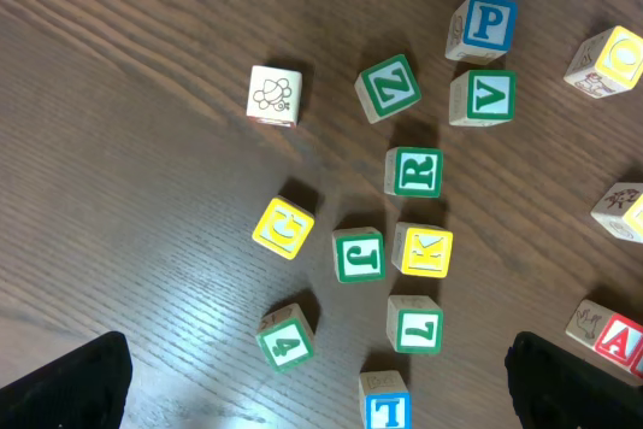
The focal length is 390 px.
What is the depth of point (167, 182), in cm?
27.0
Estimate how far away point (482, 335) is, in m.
0.29
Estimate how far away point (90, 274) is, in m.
0.27
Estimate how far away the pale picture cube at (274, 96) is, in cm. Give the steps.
Physical size ≈ 3.2 cm
Edge pixels: (271, 123), (278, 69)
Apparent size = √((278 − 271)² + (123 − 69)²) = 54 px
Distance from the camera = focal length × physical size / apparent size = 390 × 3.2 / 54 = 23.1 cm
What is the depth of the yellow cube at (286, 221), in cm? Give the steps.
Physical size ≈ 3.2 cm
Edge pixels: (271, 250), (296, 206)
Apparent size = √((296 − 271)² + (250 − 206)²) = 51 px
Distance from the camera = focal length × physical size / apparent size = 390 × 3.2 / 51 = 24.5 cm
